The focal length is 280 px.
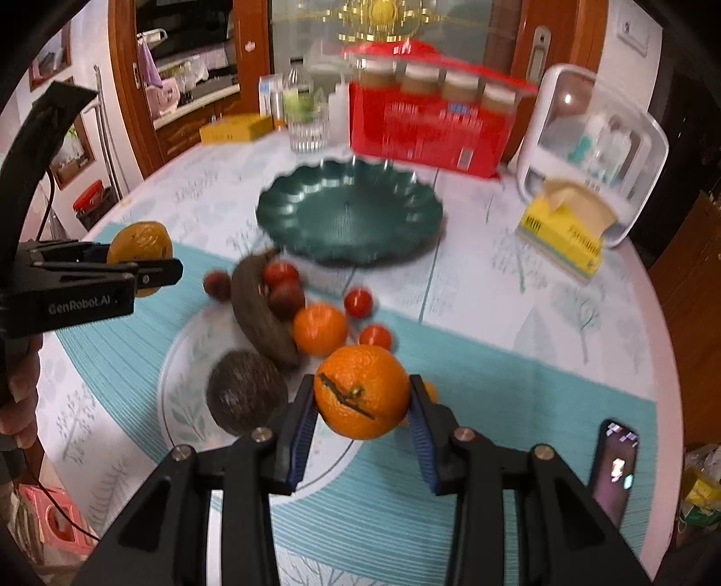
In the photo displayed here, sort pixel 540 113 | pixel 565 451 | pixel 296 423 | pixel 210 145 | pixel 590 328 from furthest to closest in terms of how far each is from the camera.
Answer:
pixel 210 145 → pixel 540 113 → pixel 590 328 → pixel 565 451 → pixel 296 423

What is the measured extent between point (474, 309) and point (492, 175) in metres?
0.346

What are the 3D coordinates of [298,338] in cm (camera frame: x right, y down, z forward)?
(-5.0, 2.2, 21.4)

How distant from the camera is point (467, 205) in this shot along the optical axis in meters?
0.382

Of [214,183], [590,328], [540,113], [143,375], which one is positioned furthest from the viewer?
[214,183]

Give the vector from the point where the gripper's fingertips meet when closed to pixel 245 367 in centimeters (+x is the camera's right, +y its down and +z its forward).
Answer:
(-7.9, 0.2, 4.1)

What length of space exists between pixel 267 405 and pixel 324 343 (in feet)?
0.223

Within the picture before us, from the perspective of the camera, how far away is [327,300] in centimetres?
26.7

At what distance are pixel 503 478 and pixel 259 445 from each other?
7.2cm

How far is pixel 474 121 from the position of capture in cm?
34.3

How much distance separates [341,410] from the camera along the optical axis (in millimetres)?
95

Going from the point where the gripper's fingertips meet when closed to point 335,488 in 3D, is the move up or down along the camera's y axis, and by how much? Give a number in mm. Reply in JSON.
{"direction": "down", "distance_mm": 94}

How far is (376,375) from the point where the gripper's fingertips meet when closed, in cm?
3.2

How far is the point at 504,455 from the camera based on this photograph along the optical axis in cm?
6.7

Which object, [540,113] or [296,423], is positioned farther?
[540,113]

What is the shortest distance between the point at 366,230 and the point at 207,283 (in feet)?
0.627

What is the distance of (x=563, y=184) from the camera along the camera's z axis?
0.269 m

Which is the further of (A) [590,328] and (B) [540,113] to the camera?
(B) [540,113]

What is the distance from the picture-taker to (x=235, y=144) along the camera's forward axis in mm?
521

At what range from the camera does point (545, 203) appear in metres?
0.310

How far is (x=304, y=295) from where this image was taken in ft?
0.812

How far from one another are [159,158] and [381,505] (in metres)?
1.527

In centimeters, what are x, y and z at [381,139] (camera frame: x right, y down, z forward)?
(3.4, -30.3, 42.0)

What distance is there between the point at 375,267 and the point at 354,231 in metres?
0.060

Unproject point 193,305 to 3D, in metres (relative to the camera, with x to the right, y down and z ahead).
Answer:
(-0.182, -0.006, 0.257)

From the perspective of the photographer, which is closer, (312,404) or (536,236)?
(312,404)

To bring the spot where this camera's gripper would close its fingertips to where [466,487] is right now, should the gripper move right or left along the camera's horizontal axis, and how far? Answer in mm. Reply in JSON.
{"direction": "right", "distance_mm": 25}
